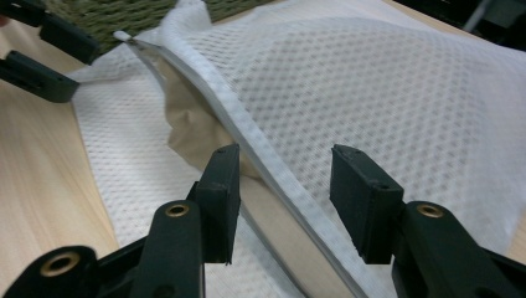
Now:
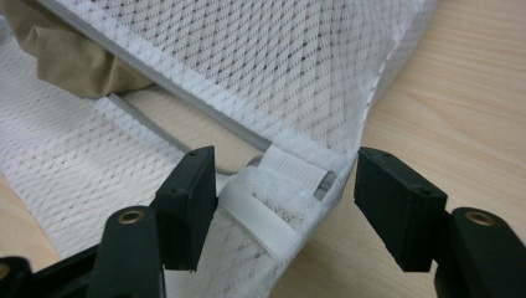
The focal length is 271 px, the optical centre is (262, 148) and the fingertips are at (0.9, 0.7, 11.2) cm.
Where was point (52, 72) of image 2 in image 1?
[185, 149]
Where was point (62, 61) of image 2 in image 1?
[198, 144]
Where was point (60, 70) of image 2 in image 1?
[192, 150]
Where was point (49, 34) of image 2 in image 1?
[198, 121]
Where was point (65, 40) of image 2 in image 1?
[207, 128]
